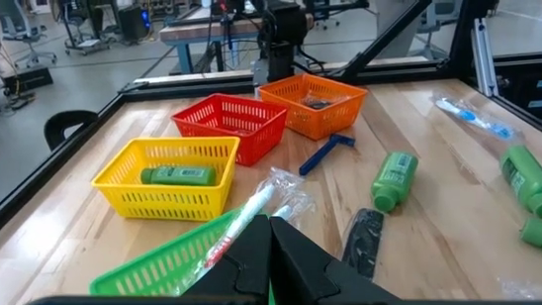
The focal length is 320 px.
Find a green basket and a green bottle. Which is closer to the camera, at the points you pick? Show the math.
Green basket: pixel (146, 276), depth ≈ 26.5 cm
Green bottle: pixel (395, 176), depth ≈ 36.2 cm
Comparison: 26.5 < 36.2
Closer: green basket
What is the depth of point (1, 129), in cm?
297.5
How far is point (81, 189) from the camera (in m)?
0.46
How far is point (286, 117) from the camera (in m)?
0.49
